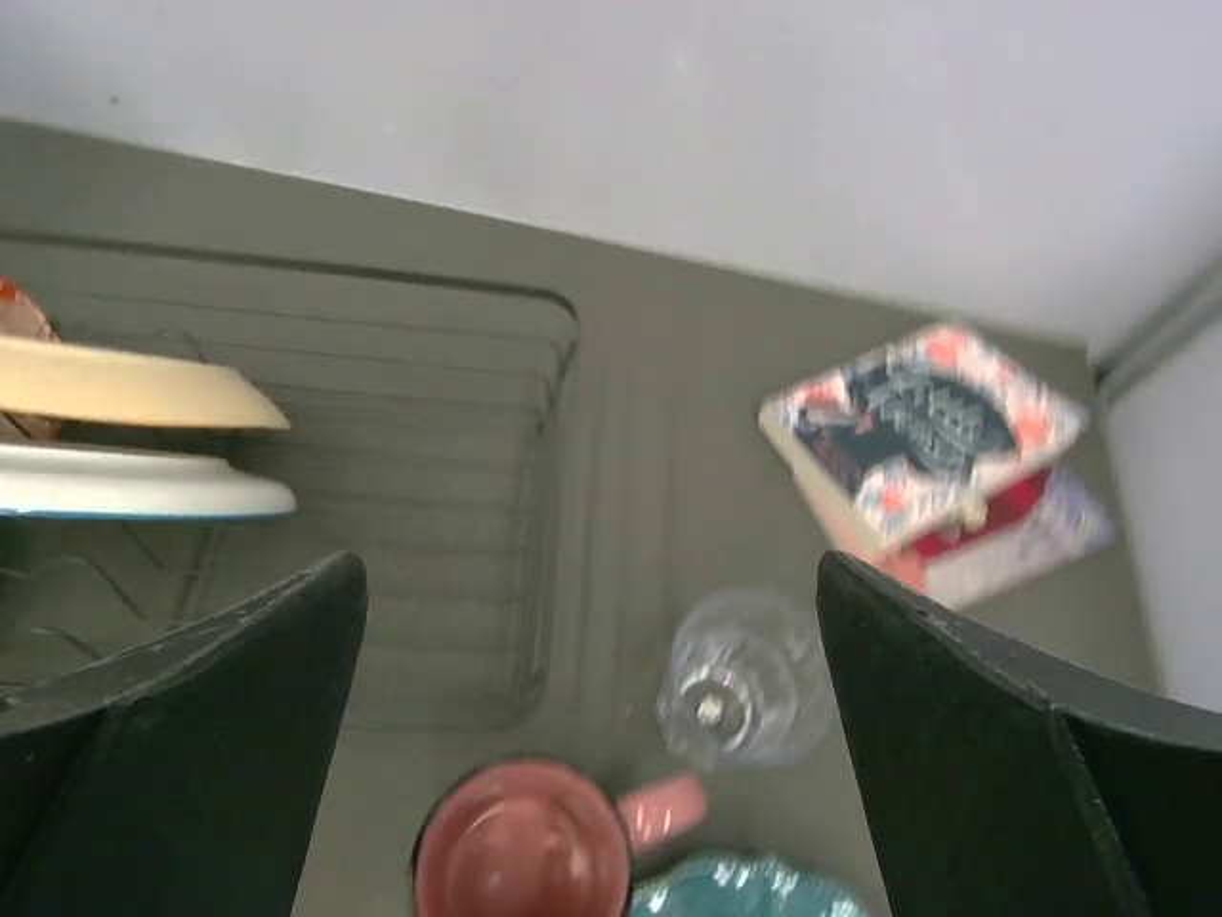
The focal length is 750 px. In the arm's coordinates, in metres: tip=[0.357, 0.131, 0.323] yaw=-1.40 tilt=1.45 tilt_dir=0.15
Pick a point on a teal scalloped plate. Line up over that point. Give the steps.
Teal scalloped plate: pixel (718, 883)
Where the gripper would land: (537, 762)
Error right in the picture ≈ 0.102 m
Error up in the picture ≈ -0.036 m
Picture right, in the arm's axes = (cos(yaw), sin(yaw)) = (cos(-1.40), sin(-1.40)) = (0.170, -0.985)
Picture up, in the arm's axes = (-sin(yaw), cos(yaw)) = (0.985, 0.170)
Move = error right · picture right + error up · picture up = 0.102 · (0.170, -0.985) + (-0.036) · (0.985, 0.170) = (-0.018, -0.107) m
Goal = tip + move = (0.357, 0.131) + (-0.018, -0.107) = (0.339, 0.024) m
Length of the move = √((-0.018)² + (-0.107)²) = 0.109 m
Lined up before moving (within 0.02 m)? 0.109 ≥ 0.02, so no
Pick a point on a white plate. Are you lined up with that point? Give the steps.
White plate: pixel (52, 482)
Where the gripper would land: (537, 762)
Error right in the picture ≈ -0.184 m
Error up in the picture ≈ 0.078 m
Picture right, in the arm's axes = (cos(yaw), sin(yaw)) = (cos(-1.40), sin(-1.40)) = (0.170, -0.985)
Picture up, in the arm's axes = (-sin(yaw), cos(yaw)) = (0.985, 0.170)
Move = error right · picture right + error up · picture up = -0.184 · (0.170, -0.985) + 0.078 · (0.985, 0.170) = (0.046, 0.194) m
Goal = tip + move = (0.357, 0.131) + (0.046, 0.194) = (0.403, 0.325) m
Length of the move = √(0.046² + 0.194²) = 0.199 m
Lined up (within 0.02 m)? 0.199 ≥ 0.02, so no
